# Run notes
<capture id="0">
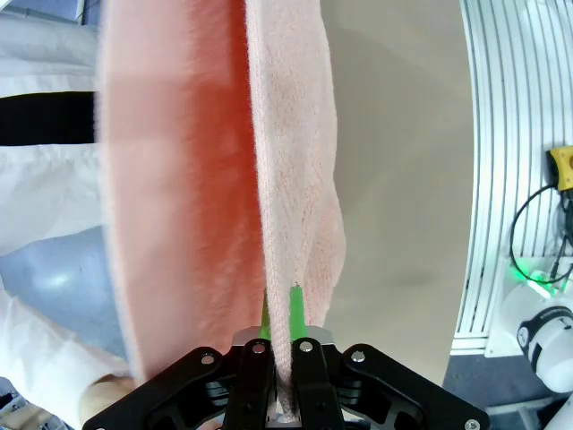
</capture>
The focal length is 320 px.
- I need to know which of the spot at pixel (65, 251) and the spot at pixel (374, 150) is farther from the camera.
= spot at pixel (65, 251)
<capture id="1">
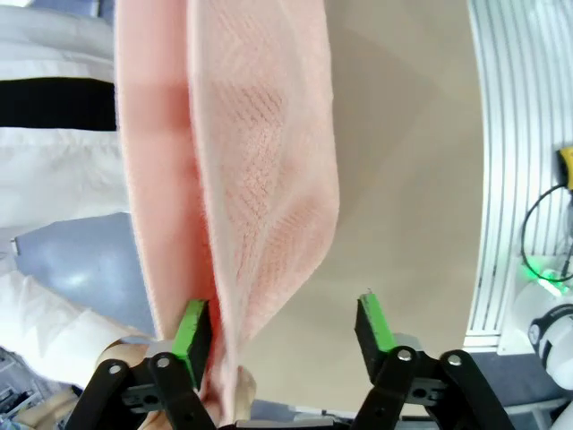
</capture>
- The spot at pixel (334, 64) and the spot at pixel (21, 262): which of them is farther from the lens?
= spot at pixel (21, 262)
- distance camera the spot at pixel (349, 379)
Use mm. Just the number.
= 560
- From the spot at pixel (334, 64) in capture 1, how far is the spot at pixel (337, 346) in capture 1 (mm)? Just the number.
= 475
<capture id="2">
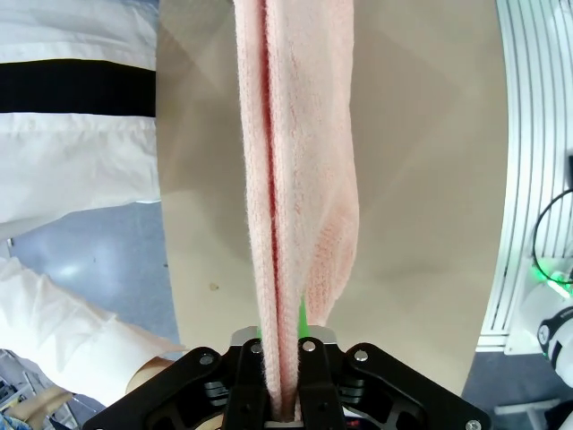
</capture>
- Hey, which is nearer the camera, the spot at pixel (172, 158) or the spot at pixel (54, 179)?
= spot at pixel (54, 179)
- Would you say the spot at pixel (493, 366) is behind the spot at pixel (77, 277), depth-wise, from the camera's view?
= no
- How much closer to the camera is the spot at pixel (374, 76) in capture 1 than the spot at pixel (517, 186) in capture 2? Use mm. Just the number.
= 86
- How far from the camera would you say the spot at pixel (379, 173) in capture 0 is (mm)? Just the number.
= 453
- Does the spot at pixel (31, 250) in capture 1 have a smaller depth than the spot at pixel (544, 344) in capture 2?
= no
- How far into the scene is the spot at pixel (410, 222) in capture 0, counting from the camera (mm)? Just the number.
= 457
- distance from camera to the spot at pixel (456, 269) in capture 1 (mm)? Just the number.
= 464
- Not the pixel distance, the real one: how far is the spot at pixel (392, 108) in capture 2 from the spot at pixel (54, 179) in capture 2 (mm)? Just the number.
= 501
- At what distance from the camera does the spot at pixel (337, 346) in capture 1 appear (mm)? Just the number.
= 551
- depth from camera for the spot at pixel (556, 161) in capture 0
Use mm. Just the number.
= 454
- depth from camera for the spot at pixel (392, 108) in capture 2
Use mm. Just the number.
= 441
